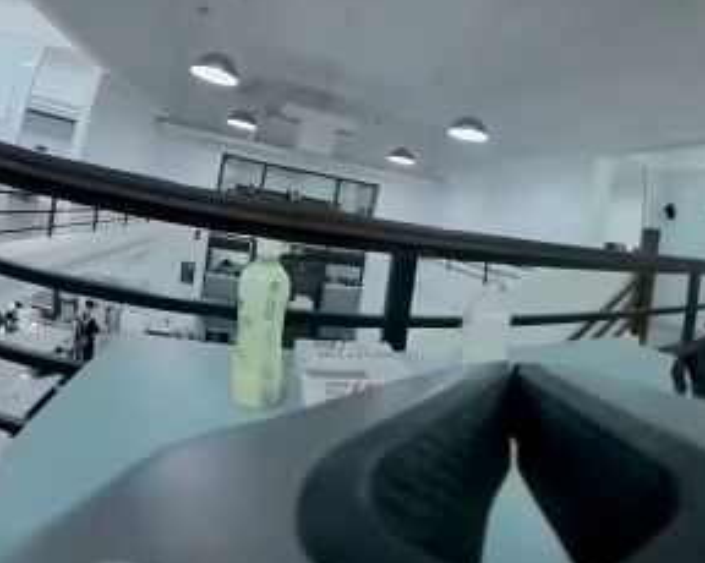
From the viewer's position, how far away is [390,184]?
21.980ft

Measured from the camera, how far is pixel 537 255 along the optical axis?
0.940 m

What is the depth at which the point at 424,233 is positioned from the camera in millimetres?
862

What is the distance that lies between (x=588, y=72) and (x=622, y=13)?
3.142 feet

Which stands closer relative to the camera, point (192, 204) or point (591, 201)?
point (192, 204)

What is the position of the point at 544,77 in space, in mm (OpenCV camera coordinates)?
(2517, -2827, 4103)

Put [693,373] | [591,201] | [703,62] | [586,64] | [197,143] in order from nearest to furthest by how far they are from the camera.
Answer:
[693,373], [703,62], [586,64], [591,201], [197,143]

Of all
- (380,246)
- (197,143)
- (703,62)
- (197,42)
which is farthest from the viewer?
(197,143)

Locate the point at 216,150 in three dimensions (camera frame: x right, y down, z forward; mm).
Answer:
(-2714, -2346, 7192)

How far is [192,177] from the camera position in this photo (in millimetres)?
7102

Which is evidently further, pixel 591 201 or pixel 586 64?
pixel 591 201

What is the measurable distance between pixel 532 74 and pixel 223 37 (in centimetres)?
448.4

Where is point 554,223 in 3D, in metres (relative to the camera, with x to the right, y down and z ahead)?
(2.791, -0.732, 4.652)

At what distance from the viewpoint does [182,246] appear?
306.39 inches

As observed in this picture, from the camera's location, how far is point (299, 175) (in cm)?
721.6

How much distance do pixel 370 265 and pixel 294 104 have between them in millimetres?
3833

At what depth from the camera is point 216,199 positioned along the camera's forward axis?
790 millimetres

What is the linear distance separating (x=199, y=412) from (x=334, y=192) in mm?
6952

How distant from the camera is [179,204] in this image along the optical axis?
2.539ft

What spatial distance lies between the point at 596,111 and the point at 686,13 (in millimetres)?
1591

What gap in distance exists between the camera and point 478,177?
5.917 meters

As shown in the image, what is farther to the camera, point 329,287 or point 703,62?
point 329,287

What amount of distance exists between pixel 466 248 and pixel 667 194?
543.0 centimetres
